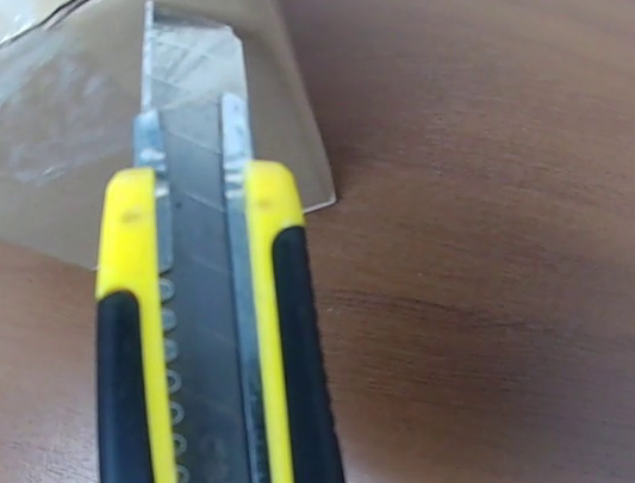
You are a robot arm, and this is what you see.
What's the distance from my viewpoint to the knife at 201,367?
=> 6.5 cm
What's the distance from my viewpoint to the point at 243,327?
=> 6.7 cm
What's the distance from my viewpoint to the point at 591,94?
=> 24.5 cm
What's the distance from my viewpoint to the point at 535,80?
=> 24.9 cm
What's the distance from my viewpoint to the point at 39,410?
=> 22.6 cm
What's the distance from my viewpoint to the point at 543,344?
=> 21.6 cm
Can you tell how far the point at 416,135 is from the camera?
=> 24.5 cm
